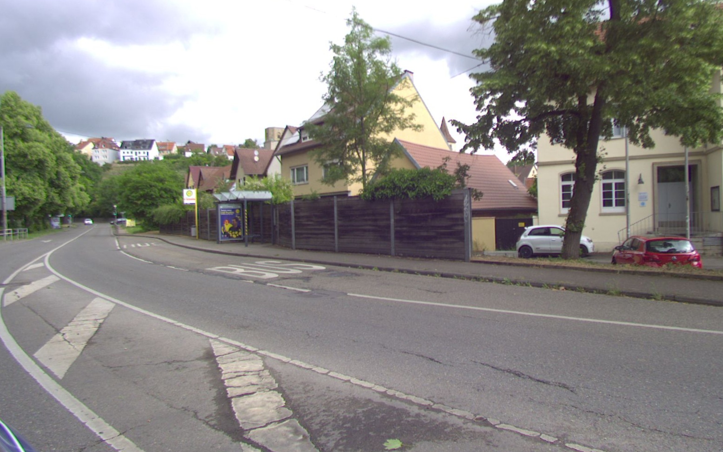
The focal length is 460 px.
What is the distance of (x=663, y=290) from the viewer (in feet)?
25.6

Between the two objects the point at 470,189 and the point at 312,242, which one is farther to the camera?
the point at 312,242

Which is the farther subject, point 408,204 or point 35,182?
point 35,182

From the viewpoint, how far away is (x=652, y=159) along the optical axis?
865 inches

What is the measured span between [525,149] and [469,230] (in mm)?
4864

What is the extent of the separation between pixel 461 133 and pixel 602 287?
26.1 feet

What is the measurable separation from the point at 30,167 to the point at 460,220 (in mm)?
53798

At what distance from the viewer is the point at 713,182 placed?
20.5 metres

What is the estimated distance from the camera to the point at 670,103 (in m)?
12.7

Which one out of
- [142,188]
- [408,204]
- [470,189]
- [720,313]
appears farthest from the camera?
[142,188]

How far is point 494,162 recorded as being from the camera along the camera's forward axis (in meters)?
37.7

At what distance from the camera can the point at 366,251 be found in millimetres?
16394

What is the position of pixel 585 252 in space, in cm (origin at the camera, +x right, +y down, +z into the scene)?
(629, 74, 1272)

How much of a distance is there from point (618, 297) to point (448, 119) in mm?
8622

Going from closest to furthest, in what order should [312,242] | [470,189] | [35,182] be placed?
[470,189]
[312,242]
[35,182]

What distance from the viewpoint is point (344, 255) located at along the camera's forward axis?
1673 cm

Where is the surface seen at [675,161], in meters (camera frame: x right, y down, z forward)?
(15.21, -3.04, 21.57)

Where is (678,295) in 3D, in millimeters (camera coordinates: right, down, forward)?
(5311, 1129, 7498)

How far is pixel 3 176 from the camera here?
1767 inches

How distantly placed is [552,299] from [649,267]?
434 cm

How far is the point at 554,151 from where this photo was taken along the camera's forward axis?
23939 mm

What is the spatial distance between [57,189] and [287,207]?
5446 centimetres

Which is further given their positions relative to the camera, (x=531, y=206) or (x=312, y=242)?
(x=531, y=206)
